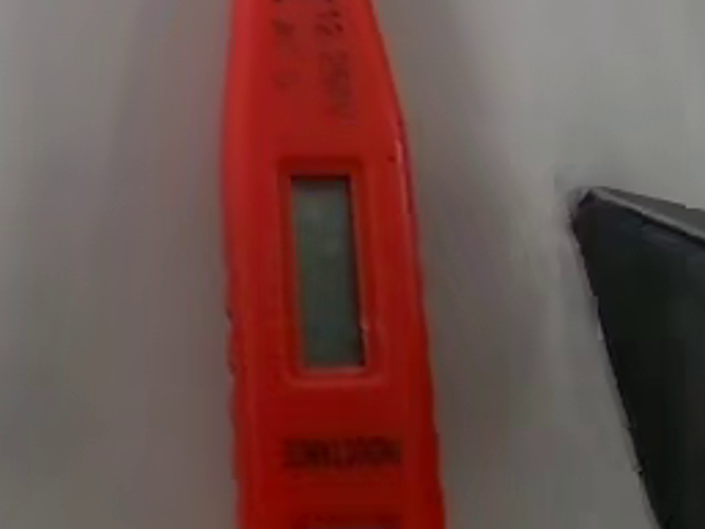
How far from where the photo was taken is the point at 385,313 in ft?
0.303

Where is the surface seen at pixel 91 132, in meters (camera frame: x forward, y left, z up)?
(0.100, 0.025, 0.012)

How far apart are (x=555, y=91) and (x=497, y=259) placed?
0.018 metres

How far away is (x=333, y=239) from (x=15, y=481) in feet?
0.115

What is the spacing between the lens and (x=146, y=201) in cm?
10.0

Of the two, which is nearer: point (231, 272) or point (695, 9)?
point (231, 272)

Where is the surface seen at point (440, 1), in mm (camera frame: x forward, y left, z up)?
(109, -9, 26)

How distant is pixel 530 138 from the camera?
108 mm

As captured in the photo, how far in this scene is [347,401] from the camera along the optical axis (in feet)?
0.297

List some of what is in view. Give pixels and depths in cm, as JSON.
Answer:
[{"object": "slim orange tester pen", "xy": [319, 245], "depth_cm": 9.3}]

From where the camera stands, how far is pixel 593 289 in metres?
0.106

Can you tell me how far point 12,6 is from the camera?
102 millimetres

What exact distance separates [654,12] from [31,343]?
0.070 meters

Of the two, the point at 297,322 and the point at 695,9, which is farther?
the point at 695,9

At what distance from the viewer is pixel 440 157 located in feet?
0.349

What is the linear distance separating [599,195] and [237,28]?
0.037 metres

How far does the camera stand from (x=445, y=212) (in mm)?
106
